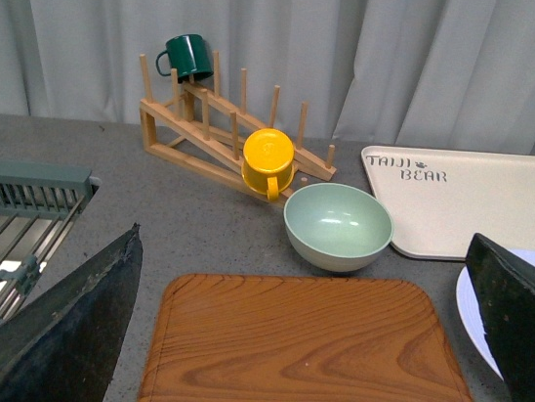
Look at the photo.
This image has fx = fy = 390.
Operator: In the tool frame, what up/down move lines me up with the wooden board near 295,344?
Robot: It's 27.8 centimeters down in the gripper's frame.
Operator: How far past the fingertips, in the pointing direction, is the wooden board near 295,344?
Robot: 17.3 centimeters along the approach axis.
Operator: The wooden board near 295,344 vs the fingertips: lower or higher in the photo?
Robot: In the photo, the wooden board near 295,344 appears lower than the fingertips.
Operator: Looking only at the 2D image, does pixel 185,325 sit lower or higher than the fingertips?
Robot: Pixel 185,325 is lower in the 2D image.
